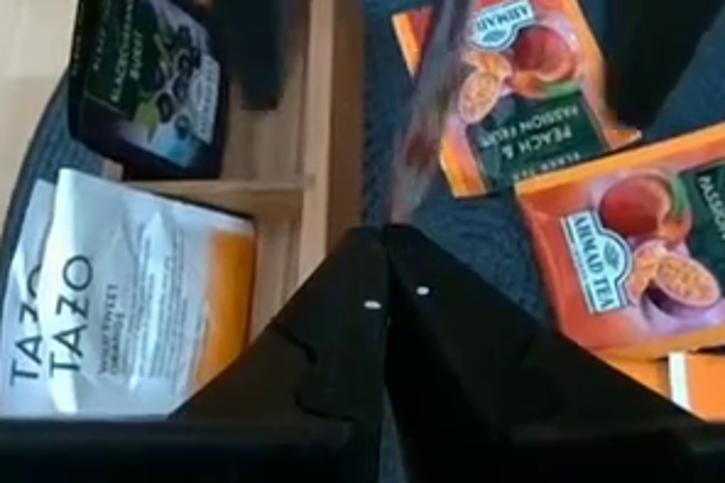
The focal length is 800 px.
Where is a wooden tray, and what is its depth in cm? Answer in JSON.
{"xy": [290, 182], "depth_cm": 24.6}
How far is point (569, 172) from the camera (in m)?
0.265
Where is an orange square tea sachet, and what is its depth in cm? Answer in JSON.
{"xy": [677, 275], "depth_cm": 24.4}
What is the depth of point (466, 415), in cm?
6.8
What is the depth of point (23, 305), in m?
0.225
